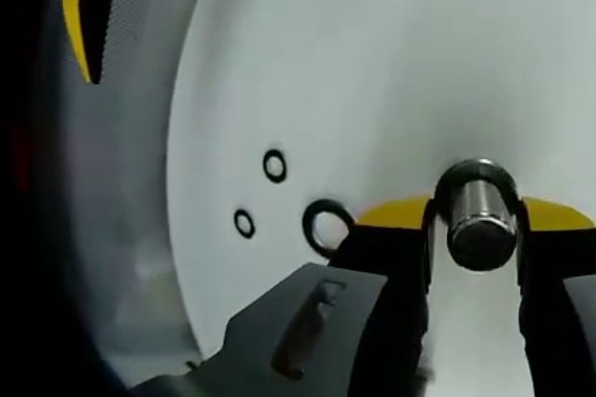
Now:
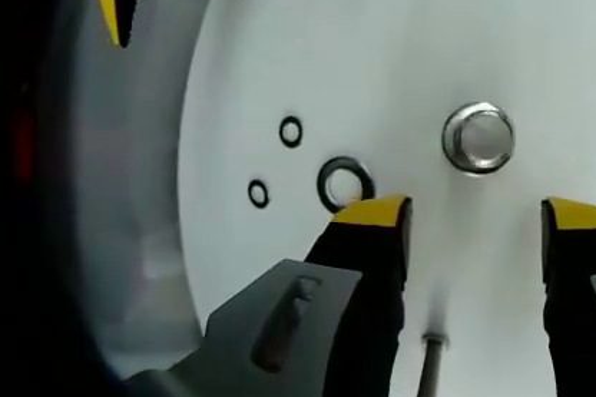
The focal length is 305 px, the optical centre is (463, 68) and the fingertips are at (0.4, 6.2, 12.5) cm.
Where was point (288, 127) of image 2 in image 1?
[272, 161]
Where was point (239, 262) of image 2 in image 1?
[228, 286]
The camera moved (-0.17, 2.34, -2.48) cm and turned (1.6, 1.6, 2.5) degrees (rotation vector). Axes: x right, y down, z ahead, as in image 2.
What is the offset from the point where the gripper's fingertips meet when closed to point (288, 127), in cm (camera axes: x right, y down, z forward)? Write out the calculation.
Match in image 1: (272, 161)
Lens distortion: too large to triangulate
Estimated depth ≈ 15.8 cm
Right of the camera ≈ -10.5 cm
Down from the camera ≈ 3.5 cm
From the fingertips = (right, down, depth) − fingertips = (-10.5, 3.5, 15.8) − (0.4, 6.2, 12.5) = (-10.9, -2.7, 3.3) cm
Between the fingers? no
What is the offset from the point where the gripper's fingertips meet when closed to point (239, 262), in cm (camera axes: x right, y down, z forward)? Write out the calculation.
Match in image 1: (228, 286)
Lens distortion: too large to triangulate
Estimated depth ≈ 13.4 cm
Right of the camera ≈ -15.5 cm
Down from the camera ≈ 13.4 cm
From the fingertips = (right, down, depth) − fingertips = (-15.5, 13.4, 13.4) − (0.4, 6.2, 12.5) = (-15.9, 7.2, 0.9) cm
Between the fingers? no
